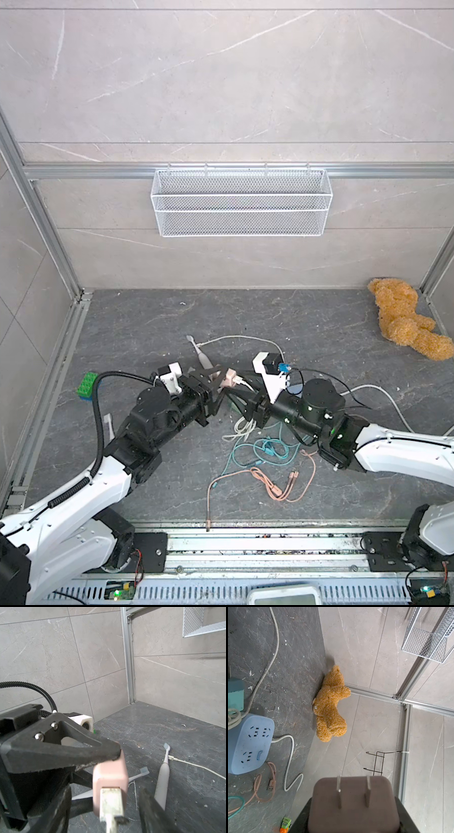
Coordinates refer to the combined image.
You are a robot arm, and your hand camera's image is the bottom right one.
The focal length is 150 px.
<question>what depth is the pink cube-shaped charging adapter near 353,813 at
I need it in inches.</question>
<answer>2.9 inches or so.</answer>
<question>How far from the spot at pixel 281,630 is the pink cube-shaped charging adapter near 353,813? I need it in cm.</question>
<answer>I'd say 38.0 centimeters.</answer>
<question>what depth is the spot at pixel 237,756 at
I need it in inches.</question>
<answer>10.2 inches from the camera.</answer>
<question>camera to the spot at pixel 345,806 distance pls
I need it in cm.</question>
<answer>Depth: 7.6 centimeters.</answer>
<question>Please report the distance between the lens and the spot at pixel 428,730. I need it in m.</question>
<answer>Roughly 0.807 meters.</answer>
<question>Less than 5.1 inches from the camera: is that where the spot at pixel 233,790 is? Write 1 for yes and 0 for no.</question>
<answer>0</answer>
